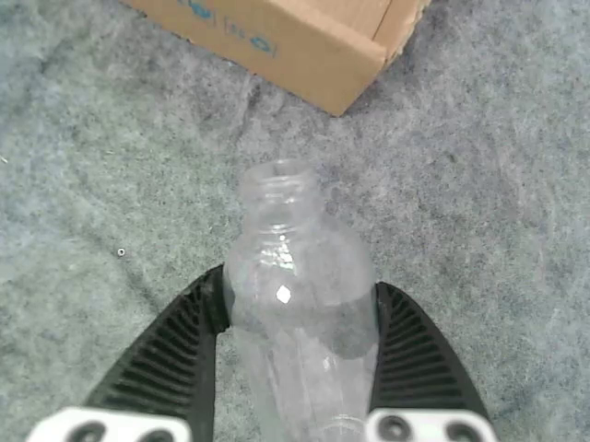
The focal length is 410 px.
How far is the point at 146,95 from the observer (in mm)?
168

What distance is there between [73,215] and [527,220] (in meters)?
0.19

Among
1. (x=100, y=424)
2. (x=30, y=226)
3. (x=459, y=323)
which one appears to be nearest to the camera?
(x=100, y=424)

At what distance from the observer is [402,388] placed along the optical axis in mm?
87

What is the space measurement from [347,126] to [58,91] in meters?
0.12

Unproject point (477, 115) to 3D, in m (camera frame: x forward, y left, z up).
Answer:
(0.195, -0.082, 0.050)

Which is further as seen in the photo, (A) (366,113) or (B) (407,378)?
(A) (366,113)

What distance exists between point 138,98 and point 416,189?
0.403 feet

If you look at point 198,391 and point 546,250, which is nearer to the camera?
point 198,391

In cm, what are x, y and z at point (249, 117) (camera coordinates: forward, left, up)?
(17.4, 2.3, 4.4)

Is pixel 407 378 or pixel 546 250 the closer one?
pixel 407 378

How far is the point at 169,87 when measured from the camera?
0.557ft

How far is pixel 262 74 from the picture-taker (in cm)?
16.9

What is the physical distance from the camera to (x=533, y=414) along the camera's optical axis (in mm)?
183

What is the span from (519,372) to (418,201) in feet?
0.29

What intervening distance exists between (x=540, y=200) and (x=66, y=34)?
218 millimetres

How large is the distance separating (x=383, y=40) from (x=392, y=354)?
0.10 metres

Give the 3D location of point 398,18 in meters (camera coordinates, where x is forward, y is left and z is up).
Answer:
(0.144, -0.033, 0.070)

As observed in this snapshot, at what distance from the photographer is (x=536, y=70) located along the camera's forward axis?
0.20 m

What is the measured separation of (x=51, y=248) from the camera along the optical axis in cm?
15.6

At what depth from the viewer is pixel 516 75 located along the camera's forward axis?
203 mm

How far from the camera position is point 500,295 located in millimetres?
187

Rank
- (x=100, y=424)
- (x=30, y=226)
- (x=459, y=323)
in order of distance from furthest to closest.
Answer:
(x=459, y=323) → (x=30, y=226) → (x=100, y=424)
